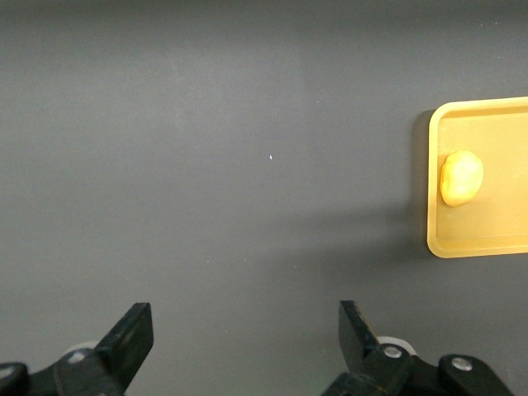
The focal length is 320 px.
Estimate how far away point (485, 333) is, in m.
0.595
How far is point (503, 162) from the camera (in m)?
0.540
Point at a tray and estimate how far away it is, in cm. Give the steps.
Location: (490, 128)
Endpoints: (477, 101), (477, 255)
Apparent size = 255 - 101 = 154 px
Physical size ≈ 25.8 cm
Distance = focal length · physical size / apparent size = 320 · 25.8 / 154 = 53.6 cm
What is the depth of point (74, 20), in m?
0.509
